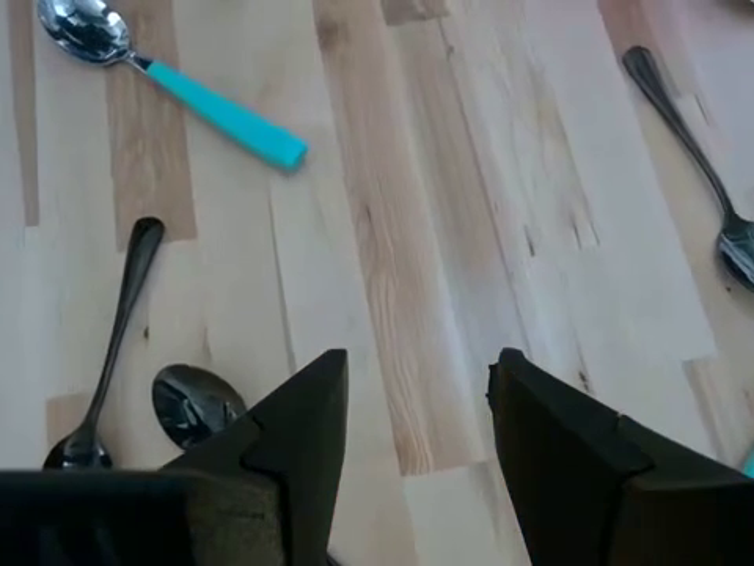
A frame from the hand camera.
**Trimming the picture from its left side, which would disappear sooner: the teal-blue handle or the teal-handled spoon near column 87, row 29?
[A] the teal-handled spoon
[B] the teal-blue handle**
A

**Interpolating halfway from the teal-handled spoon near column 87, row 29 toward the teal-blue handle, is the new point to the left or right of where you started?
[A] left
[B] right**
B

